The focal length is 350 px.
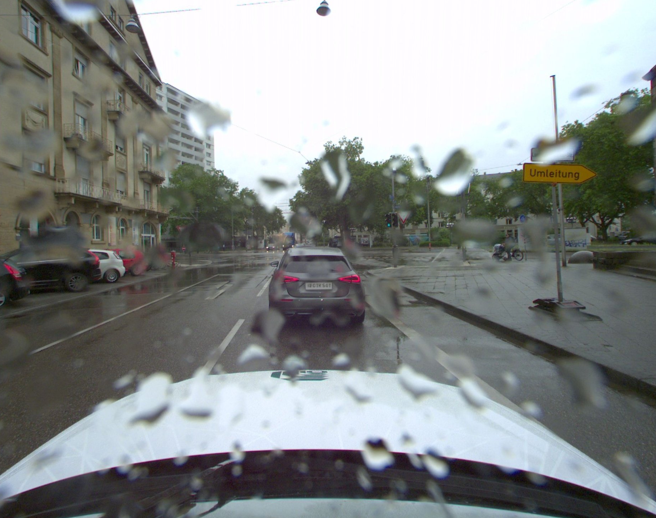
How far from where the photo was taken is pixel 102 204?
23147 mm

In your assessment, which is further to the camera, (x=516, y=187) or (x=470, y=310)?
(x=470, y=310)

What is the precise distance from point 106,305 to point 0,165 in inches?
345

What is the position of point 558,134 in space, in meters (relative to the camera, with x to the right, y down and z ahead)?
(4.15, -2.26, 6.66)

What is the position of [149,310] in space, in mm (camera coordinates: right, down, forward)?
(-4454, 1242, 8223)

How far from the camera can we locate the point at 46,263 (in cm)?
1119

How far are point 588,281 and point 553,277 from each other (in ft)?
4.19

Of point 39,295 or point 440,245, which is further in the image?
point 440,245

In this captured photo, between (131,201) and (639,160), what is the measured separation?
103 feet

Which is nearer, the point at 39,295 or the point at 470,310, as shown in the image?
the point at 470,310

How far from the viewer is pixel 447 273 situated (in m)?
14.4

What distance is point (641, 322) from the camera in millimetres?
5829

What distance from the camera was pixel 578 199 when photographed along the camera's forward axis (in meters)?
54.6

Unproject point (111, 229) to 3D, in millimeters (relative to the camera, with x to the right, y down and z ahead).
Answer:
(-16665, -2218, 24854)

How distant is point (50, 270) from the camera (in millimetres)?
11329

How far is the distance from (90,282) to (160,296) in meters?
4.01

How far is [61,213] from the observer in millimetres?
19209

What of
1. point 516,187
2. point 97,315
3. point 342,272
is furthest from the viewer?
point 97,315

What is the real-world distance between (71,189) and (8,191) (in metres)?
5.06

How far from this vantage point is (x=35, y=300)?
32.6 ft

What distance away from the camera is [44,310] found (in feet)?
28.4

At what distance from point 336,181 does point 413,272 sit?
4805 centimetres

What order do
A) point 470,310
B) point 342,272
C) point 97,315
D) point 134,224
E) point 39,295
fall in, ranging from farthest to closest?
point 134,224 > point 97,315 > point 39,295 > point 470,310 > point 342,272
